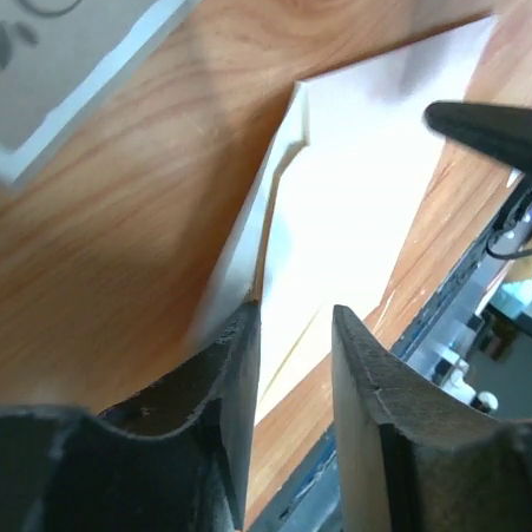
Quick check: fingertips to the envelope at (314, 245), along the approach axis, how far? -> 0.028 m
